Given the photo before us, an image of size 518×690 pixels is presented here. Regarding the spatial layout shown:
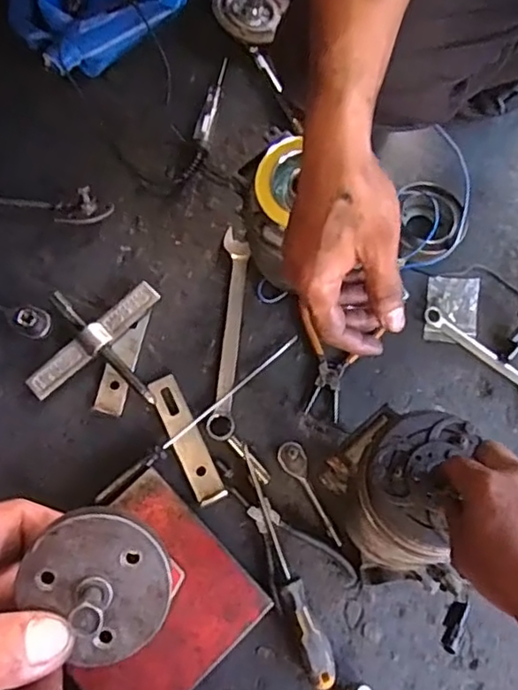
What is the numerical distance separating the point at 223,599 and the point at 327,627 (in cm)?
12.6

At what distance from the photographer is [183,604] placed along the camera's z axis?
62.2 centimetres

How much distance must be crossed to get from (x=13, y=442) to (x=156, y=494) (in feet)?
0.59

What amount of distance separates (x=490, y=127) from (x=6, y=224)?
2.036 feet

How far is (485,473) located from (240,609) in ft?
1.04

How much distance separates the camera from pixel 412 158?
807 millimetres

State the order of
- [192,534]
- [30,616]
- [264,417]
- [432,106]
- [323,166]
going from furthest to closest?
[264,417] → [192,534] → [432,106] → [323,166] → [30,616]

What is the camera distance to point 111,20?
75.0 cm

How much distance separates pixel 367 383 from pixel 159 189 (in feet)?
1.15

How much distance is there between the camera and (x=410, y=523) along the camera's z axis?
492mm

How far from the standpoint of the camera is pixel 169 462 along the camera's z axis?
0.69 m

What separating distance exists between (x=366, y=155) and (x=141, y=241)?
44.6 cm

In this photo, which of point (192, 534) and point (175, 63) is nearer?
point (192, 534)

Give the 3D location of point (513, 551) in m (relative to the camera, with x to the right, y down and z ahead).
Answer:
(0.156, 0.126, 0.382)

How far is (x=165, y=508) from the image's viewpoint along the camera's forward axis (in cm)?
64.6

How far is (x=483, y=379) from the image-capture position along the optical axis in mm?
731

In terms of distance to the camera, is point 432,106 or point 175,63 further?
point 175,63

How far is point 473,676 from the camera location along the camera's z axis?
65.7cm

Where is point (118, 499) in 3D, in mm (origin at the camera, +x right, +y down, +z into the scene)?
(-145, 159, 643)

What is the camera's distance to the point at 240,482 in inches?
27.02

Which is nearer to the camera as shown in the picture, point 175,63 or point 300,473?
point 300,473

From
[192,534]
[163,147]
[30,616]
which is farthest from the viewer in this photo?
[163,147]

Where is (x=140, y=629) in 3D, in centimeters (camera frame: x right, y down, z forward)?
(-4.7, 11.1, 24.6)
